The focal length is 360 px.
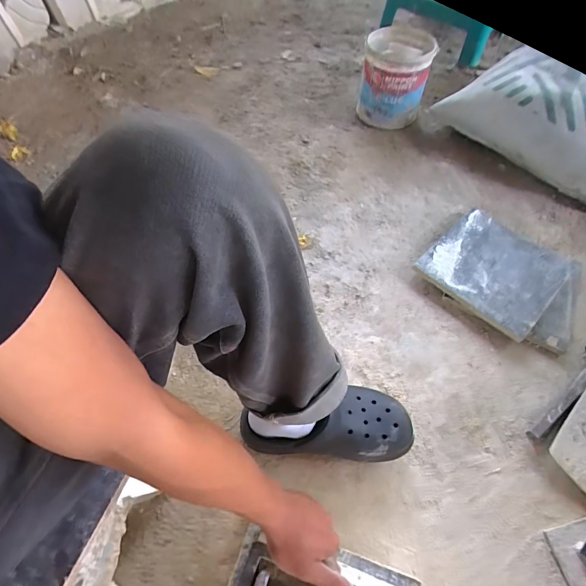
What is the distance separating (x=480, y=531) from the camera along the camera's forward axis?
556 millimetres

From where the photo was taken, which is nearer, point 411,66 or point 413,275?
point 413,275

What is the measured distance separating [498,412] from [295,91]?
3.446 ft

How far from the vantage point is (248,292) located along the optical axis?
25.4cm

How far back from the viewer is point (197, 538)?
1.786 feet

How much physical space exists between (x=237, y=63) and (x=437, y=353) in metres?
1.120

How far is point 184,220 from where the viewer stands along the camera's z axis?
18.6 centimetres

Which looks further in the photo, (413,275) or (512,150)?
(512,150)

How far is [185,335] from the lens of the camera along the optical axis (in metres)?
0.257

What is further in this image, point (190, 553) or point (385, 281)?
point (385, 281)

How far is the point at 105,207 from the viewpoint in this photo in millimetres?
183

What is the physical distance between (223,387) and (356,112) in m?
0.928

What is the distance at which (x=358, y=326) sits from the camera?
724 mm

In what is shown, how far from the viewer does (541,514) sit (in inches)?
22.44

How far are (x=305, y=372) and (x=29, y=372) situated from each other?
0.803 ft

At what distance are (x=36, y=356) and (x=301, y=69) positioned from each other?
1374 millimetres

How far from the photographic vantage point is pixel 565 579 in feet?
1.730

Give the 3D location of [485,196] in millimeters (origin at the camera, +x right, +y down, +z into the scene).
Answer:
(489, -245, 911)

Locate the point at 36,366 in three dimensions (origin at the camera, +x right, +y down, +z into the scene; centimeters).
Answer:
(-13.4, 3.9, 18.8)

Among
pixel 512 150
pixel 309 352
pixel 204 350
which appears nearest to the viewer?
pixel 204 350

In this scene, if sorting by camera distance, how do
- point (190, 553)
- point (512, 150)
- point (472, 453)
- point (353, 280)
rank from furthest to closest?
1. point (512, 150)
2. point (353, 280)
3. point (472, 453)
4. point (190, 553)

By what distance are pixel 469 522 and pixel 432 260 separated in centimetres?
48.3

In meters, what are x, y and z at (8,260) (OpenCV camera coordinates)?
(-0.137, -0.015, 0.172)
